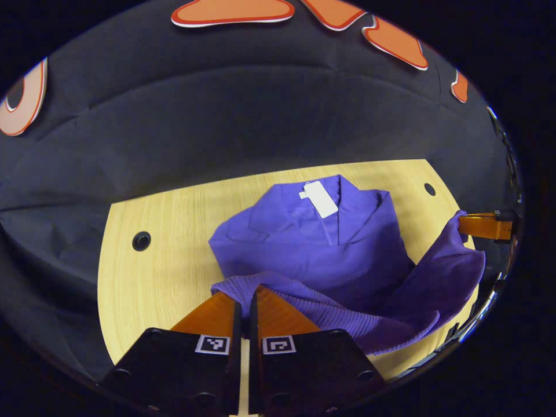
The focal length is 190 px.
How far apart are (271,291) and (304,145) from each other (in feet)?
1.137

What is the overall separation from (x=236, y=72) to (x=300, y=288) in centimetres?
28.7

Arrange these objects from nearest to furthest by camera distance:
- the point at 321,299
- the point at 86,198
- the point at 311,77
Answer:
the point at 321,299
the point at 311,77
the point at 86,198

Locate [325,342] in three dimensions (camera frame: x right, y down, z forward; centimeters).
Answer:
(2.6, 7.0, 6.3)

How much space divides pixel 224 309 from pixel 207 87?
0.278 metres

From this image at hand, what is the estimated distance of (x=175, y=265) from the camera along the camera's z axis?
339 mm

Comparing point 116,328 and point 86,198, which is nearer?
point 116,328

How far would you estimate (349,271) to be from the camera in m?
0.344

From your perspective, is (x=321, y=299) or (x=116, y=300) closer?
(x=321, y=299)

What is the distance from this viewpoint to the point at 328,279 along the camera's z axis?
1.098ft

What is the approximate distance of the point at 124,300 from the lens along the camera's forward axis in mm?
265

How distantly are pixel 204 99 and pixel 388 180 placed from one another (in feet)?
1.840

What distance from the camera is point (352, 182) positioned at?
0.500 m

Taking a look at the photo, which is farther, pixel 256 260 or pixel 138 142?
pixel 256 260

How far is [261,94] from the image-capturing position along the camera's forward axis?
0.724 feet

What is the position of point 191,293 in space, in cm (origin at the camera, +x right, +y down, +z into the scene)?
(-16.6, 19.8, 30.7)

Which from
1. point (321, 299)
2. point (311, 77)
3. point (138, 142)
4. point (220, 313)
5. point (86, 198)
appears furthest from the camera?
point (86, 198)

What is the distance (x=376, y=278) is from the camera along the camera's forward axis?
33.5cm

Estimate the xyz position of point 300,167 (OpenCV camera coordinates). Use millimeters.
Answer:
(64, -127, 501)

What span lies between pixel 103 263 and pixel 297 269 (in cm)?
49.6

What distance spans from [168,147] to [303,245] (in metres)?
0.345

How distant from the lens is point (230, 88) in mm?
197

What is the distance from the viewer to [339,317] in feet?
0.395
